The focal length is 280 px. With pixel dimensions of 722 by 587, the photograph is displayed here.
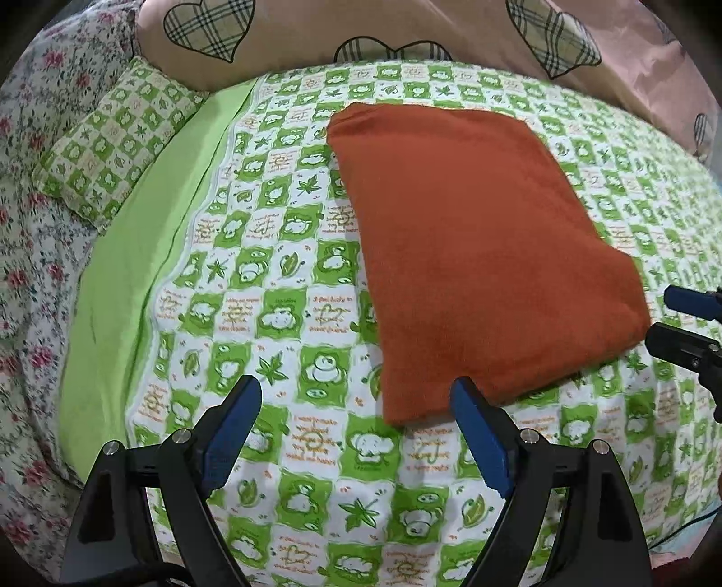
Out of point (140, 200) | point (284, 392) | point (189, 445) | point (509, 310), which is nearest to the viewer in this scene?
point (189, 445)

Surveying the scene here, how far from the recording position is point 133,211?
32.3 cm

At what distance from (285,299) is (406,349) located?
11.5 cm

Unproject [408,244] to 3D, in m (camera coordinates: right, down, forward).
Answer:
(0.036, -0.040, 0.185)

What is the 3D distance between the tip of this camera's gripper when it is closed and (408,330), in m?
0.050

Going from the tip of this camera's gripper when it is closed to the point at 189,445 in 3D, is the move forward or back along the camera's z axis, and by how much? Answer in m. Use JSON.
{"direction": "back", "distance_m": 0.065}

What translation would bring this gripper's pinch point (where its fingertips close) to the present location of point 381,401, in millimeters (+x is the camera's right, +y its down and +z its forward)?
(18, 32, 52)

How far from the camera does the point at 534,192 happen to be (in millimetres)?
197

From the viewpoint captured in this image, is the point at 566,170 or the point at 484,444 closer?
the point at 484,444

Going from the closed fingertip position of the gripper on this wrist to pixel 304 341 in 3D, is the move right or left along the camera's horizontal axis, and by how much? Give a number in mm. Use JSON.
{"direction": "left", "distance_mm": 39}

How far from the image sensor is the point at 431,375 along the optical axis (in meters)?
0.156

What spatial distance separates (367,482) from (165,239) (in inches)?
13.37

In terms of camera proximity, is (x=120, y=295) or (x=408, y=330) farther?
(x=120, y=295)

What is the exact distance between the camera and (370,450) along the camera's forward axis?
0.551 feet

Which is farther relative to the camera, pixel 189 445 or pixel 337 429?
pixel 337 429

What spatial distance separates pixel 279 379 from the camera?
198 millimetres

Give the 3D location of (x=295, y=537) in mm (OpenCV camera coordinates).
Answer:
(-42, 166, 142)

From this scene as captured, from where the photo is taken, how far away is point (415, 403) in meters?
0.153

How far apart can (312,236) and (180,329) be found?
152 mm

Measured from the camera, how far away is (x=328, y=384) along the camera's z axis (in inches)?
7.52

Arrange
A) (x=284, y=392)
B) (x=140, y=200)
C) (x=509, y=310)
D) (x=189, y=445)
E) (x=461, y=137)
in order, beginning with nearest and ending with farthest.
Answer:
(x=189, y=445), (x=509, y=310), (x=284, y=392), (x=461, y=137), (x=140, y=200)

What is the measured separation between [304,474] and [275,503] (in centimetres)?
3.4

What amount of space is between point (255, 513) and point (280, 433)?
0.070 meters

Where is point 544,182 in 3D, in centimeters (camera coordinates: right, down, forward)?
(18.1, -11.5, 20.2)

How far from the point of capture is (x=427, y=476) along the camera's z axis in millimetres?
155

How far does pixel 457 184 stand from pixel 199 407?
0.281 m

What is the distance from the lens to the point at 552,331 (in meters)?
0.153
